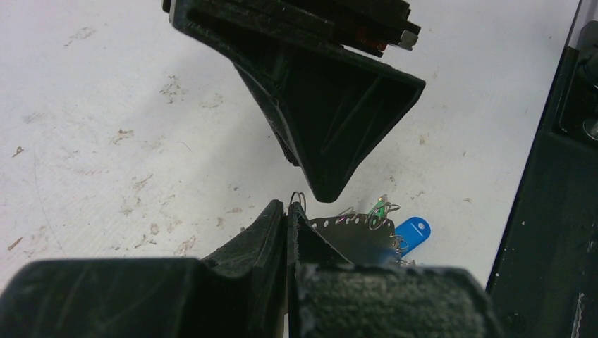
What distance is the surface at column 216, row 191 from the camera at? 27.5cm
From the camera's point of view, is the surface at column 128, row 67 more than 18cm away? yep
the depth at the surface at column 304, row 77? 12.3cm
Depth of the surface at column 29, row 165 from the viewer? 28.0cm
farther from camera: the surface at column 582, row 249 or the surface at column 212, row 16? the surface at column 582, row 249
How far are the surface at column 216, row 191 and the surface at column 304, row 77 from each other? 17.9cm
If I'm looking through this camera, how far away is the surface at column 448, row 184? 28.5cm
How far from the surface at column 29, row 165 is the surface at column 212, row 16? 29.7cm
